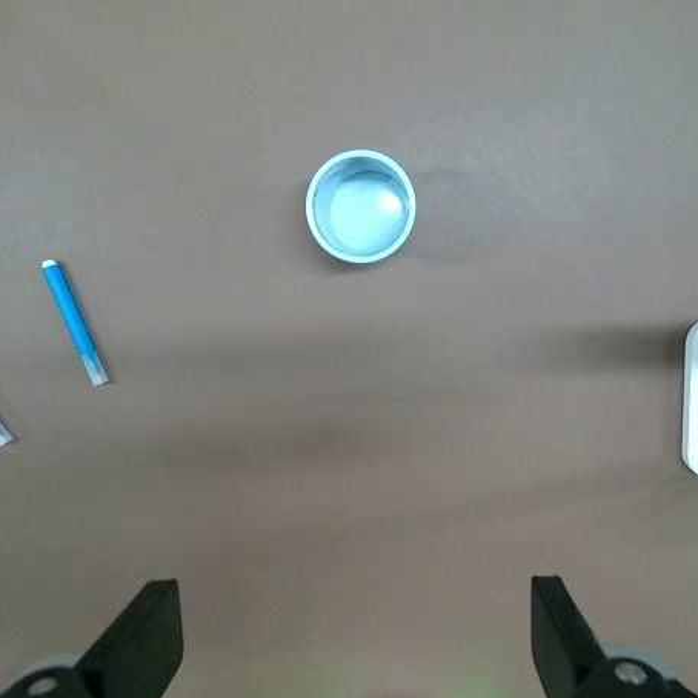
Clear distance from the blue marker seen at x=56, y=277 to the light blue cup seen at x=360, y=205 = 26.2 centimeters
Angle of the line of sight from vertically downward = 12°
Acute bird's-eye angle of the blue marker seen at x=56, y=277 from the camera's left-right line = 72°
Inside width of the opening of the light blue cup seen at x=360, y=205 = 8.1 centimeters
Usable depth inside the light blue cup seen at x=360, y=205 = 9.0 centimeters
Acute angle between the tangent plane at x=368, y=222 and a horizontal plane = 1°
